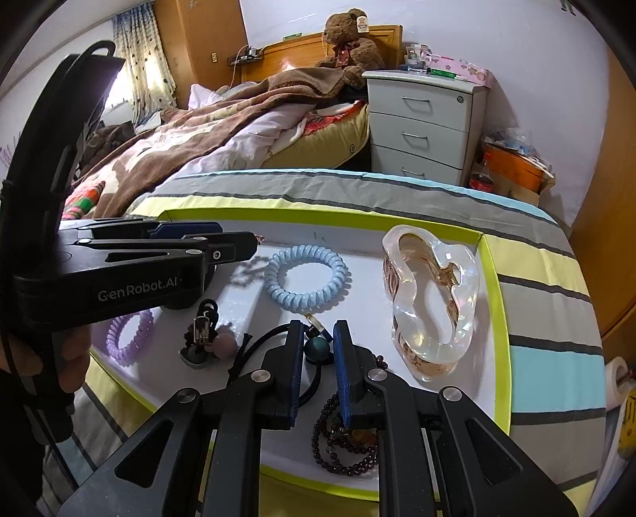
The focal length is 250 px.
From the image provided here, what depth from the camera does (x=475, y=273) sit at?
3.96 inches

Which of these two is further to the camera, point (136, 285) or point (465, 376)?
point (465, 376)

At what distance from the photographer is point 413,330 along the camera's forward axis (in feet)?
0.310

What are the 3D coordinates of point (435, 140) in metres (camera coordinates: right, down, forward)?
(0.410, -0.434, 0.687)

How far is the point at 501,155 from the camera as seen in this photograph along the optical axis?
0.693 metres

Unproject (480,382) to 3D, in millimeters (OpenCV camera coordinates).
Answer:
(88, 62, 98)

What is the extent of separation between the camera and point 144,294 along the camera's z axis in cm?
7.0

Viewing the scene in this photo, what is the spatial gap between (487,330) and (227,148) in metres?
0.631

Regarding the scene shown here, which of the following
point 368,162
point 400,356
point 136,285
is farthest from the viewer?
point 368,162

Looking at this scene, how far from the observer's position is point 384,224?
0.515 ft

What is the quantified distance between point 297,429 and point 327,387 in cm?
2.8

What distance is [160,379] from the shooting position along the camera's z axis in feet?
0.410

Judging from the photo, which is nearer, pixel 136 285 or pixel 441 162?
pixel 136 285

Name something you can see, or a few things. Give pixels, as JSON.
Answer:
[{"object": "dark bead hair tie", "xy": [317, 350]}]

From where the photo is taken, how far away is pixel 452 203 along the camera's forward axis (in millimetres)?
206

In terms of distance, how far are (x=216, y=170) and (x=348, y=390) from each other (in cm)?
58.1

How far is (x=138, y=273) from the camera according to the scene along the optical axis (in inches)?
2.63

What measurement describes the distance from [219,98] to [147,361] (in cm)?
173.8
